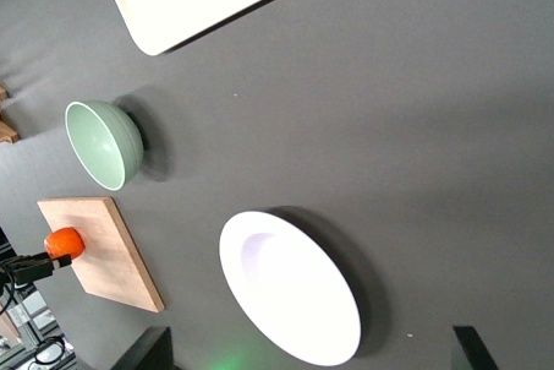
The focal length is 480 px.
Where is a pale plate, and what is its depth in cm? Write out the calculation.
Position in the image: (290, 287)
Endpoints: (226, 224), (355, 353)
Size in pixels = sqrt((355 - 226)^2 + (353 - 224)^2) = 182 px
True size ≈ 21.7 cm
Distance from the camera = focal length * true size / size in pixels = 480 * 21.7 / 182 = 57.2 cm
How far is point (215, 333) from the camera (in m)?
0.824
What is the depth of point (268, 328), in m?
0.638
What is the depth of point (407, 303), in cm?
50.9
